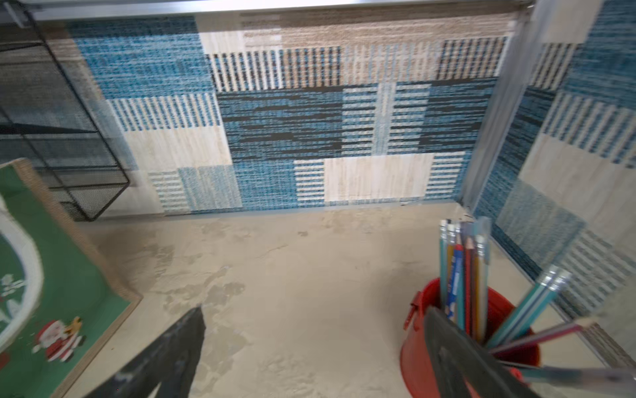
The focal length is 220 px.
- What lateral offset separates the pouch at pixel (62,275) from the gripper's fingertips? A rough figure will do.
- 32 cm to the left
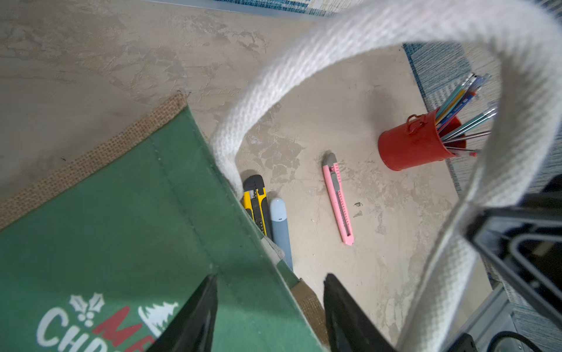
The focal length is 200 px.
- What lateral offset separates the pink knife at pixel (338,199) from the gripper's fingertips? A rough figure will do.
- 13 cm to the right
